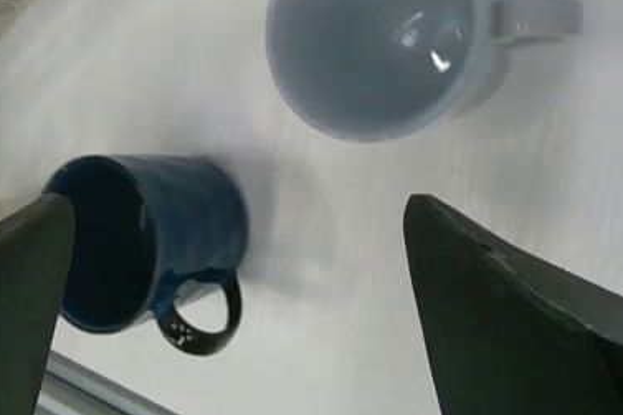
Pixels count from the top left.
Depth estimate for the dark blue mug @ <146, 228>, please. 15.6 in
